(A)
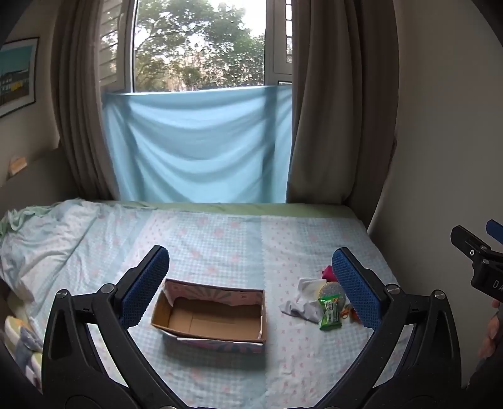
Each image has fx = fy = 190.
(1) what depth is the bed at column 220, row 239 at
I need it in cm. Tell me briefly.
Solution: The depth is 83.3 centimetres.
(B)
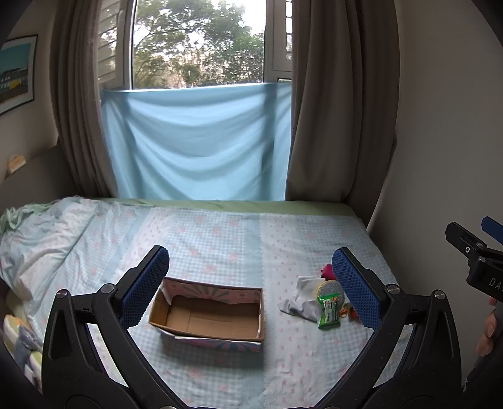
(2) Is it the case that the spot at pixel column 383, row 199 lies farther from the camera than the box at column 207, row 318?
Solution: yes
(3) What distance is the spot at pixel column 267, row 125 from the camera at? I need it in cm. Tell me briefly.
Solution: 107.6 centimetres.
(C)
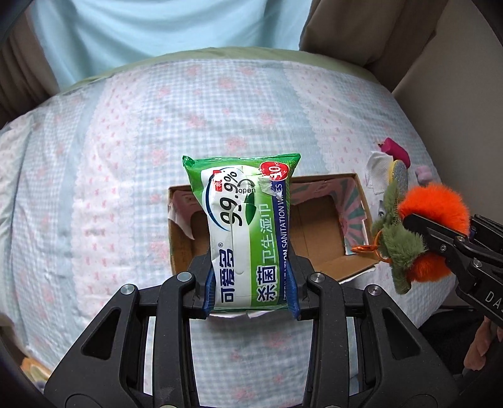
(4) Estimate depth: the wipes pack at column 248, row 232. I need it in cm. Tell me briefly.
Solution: Looks like 9.5 centimetres.
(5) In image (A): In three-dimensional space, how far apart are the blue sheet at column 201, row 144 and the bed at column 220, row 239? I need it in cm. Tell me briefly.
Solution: I'd say 60.0 centimetres.
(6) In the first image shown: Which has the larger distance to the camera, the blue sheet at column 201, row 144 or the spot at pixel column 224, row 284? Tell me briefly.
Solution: The blue sheet at column 201, row 144 sits farther back.
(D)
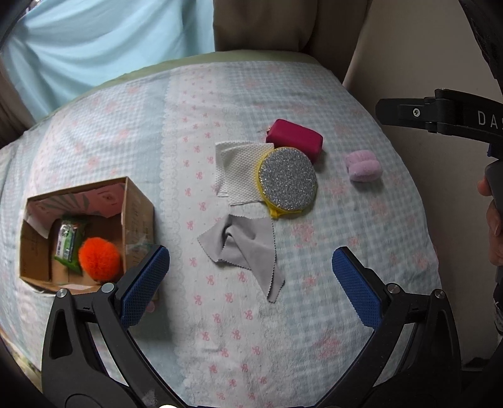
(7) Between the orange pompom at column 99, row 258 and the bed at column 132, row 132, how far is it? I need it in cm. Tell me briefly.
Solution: roughly 30.7 centimetres
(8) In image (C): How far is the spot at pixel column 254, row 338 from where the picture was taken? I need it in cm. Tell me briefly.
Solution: It's about 27.8 centimetres away.
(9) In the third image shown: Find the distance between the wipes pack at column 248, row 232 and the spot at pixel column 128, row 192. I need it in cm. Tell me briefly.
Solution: Around 35.2 centimetres.
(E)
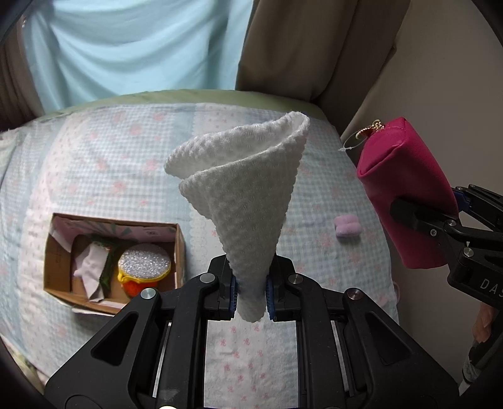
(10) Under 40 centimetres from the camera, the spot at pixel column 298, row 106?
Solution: no
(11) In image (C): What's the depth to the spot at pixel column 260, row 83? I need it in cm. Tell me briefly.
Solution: It's 48.9 centimetres away.
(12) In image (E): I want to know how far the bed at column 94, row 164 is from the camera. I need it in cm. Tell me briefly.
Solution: Around 43.1 centimetres.
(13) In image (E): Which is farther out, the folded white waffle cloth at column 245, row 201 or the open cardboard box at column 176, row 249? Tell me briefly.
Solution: I'd go with the open cardboard box.
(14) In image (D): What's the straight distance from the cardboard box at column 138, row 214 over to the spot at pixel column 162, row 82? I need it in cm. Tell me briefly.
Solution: It comes to 43.9 centimetres.
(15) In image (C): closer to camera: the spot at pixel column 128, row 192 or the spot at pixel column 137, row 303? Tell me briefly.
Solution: That would be the spot at pixel column 137, row 303.
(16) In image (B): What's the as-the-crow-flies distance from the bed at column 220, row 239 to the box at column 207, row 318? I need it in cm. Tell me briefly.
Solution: That's roughly 36.5 centimetres.
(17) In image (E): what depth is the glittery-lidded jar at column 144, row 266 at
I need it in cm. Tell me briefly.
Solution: It's 29.3 centimetres away.
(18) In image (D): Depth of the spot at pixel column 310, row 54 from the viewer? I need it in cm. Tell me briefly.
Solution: It's about 62.7 centimetres away.
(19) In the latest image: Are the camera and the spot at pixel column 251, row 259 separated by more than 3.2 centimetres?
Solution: yes
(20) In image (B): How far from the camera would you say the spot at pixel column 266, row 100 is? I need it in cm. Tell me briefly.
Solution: 100.2 centimetres.
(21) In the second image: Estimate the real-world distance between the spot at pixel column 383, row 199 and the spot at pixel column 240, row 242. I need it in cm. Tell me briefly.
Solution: ~82.5 centimetres
